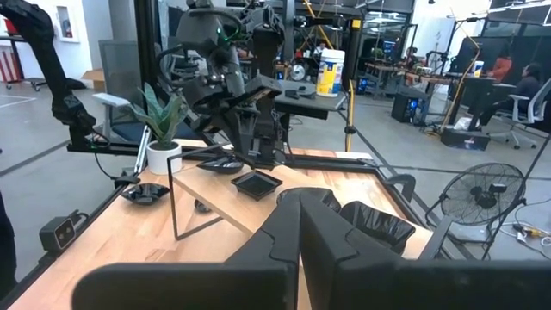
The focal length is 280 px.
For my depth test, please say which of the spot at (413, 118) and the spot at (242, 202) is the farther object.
The spot at (413, 118)
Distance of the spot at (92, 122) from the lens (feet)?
2.9 ft
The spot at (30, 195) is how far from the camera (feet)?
6.7 ft
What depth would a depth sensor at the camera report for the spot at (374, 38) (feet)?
16.3 ft
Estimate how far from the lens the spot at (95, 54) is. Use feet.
14.2 ft
